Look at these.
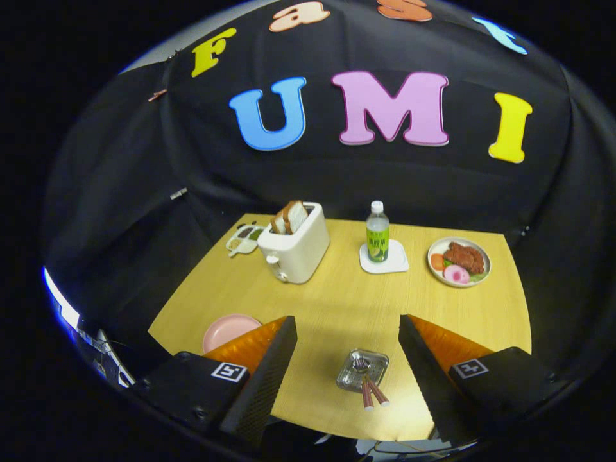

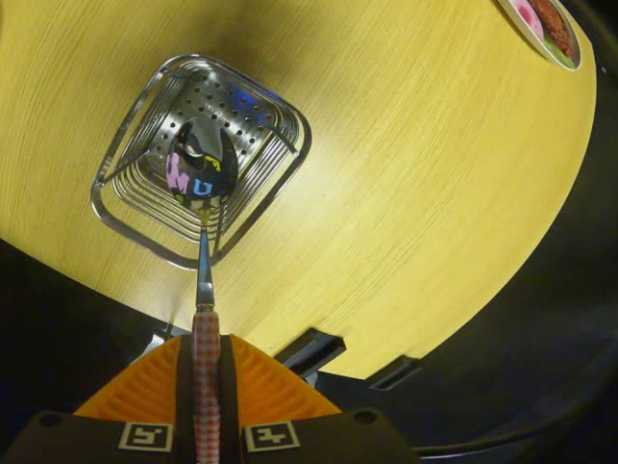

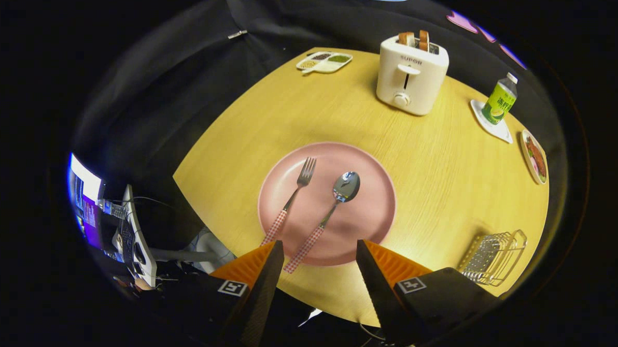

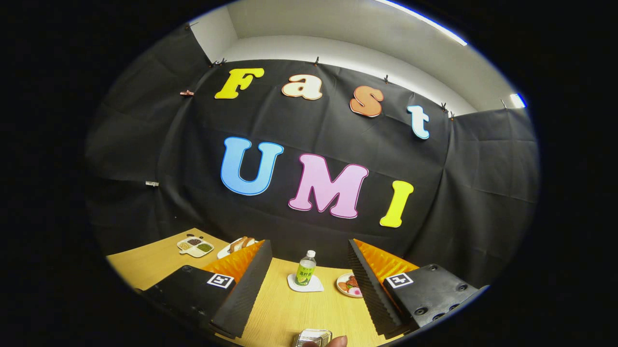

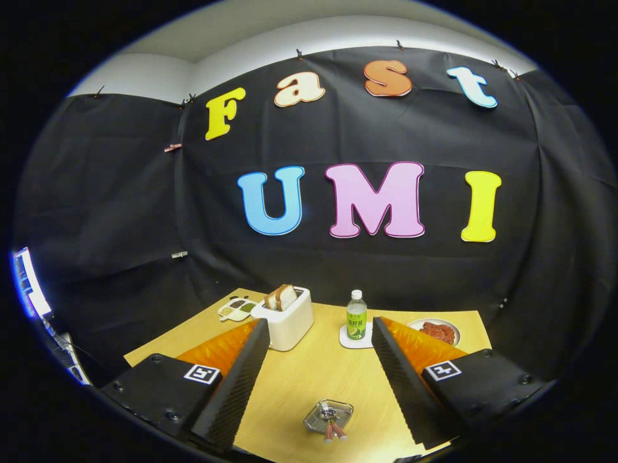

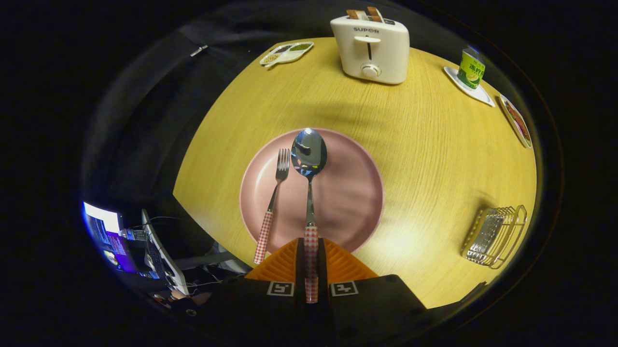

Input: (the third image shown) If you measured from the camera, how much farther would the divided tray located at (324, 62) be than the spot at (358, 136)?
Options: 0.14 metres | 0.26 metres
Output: 0.14 metres
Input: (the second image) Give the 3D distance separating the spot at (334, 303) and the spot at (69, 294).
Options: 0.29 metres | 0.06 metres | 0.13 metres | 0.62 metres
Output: 0.29 metres
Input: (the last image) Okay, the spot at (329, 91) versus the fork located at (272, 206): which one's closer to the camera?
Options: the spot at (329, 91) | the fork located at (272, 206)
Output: the fork located at (272, 206)
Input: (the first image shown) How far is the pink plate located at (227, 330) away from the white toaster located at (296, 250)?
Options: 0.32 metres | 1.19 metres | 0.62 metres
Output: 0.32 metres
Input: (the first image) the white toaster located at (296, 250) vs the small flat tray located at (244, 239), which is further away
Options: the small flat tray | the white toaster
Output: the small flat tray
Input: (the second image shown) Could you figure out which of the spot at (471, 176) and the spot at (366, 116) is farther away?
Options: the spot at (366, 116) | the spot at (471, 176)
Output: the spot at (471, 176)
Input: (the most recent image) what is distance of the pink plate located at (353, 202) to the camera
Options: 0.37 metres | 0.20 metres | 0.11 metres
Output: 0.20 metres
